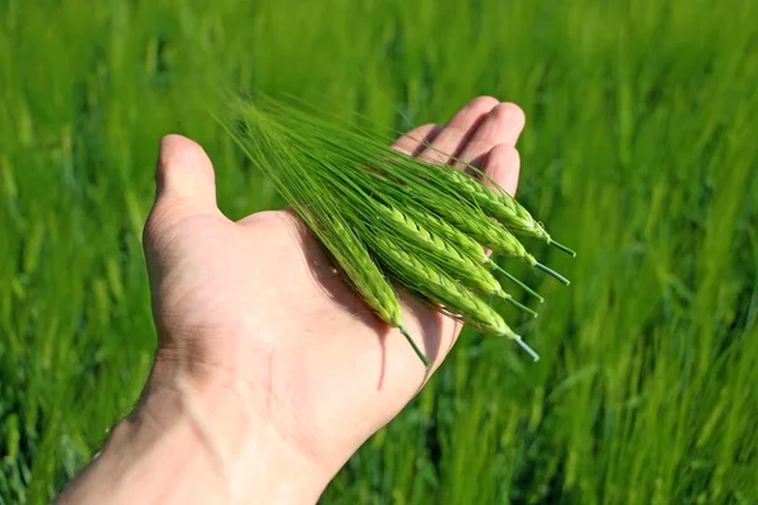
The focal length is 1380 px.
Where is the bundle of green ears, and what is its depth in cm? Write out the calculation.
Pixel: (394, 216)
Edge pixels: (228, 118), (536, 314)
Size in the image = sqrt((536 - 228)^2 + (314 - 118)^2) = 365 px
True size: about 14.3 cm
Depth = focal length * true size / size in the image = 1380 * 14.3 / 365 = 54.1 cm
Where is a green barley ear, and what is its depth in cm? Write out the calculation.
Pixel: (320, 215)
Edge pixels: (246, 106), (428, 366)
Size in the image = sqrt((428 - 246)^2 + (366 - 106)^2) = 317 px
True size: about 12.7 cm
Depth = focal length * true size / size in the image = 1380 * 12.7 / 317 = 55.3 cm
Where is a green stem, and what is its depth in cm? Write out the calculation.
Pixel: (518, 282)
Edge pixels: (490, 263), (543, 301)
Size in the image = sqrt((543 - 490)^2 + (301 - 263)^2) = 65 px
True size: about 2.3 cm
Depth = focal length * true size / size in the image = 1380 * 2.3 / 65 = 48.8 cm
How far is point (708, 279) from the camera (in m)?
0.60
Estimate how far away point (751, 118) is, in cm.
72.6
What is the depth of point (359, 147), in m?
0.57
